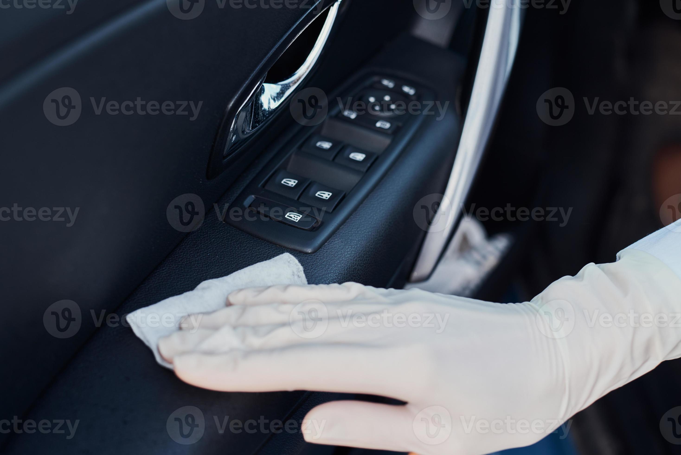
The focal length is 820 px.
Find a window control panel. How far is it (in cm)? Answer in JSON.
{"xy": [331, 165], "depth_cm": 51.4}
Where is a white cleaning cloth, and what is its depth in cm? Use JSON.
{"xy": [209, 299], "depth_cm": 43.4}
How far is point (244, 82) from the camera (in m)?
0.46
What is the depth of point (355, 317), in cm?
43.4
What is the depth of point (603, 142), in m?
0.74
